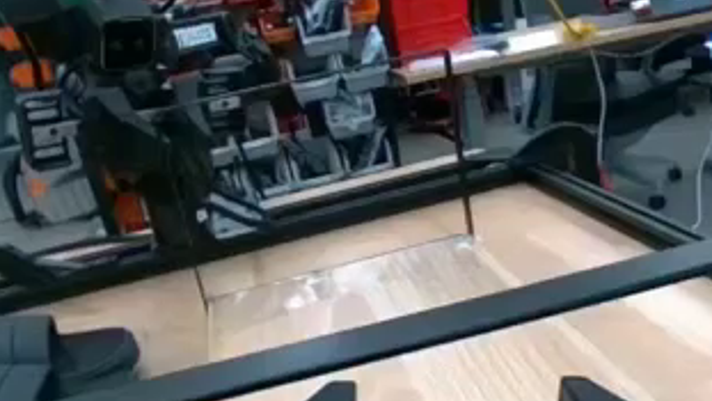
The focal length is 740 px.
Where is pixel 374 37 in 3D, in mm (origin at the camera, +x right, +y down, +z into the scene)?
(56, -464, 2205)

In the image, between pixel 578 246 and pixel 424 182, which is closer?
pixel 578 246

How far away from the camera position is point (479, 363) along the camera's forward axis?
442 millimetres

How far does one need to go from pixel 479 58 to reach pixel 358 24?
389mm

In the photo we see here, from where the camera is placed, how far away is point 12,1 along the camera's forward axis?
0.608 m

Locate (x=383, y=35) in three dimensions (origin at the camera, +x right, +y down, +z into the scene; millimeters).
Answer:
(88, -504, 2361)

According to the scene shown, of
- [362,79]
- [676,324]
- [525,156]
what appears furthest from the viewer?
[362,79]

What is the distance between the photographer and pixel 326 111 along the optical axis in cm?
223.5

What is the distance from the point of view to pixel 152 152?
0.619 metres

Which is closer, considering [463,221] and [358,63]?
[463,221]

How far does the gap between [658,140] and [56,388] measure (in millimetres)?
3485

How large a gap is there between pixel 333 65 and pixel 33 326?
1.755 m

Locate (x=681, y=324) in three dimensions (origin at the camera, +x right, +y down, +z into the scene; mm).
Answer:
(196, 74, 433)

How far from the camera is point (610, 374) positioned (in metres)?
0.396

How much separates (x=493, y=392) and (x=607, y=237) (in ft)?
0.794

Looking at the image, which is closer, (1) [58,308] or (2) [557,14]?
(1) [58,308]

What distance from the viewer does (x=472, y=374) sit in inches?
16.99

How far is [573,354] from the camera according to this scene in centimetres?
42.7

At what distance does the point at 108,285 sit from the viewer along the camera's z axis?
0.727 m

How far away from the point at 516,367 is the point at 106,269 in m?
0.449

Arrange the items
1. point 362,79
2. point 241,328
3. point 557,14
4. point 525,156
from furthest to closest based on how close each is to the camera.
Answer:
point 557,14 → point 362,79 → point 525,156 → point 241,328

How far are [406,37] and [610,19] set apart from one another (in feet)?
2.357

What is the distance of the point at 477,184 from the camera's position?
2.570ft
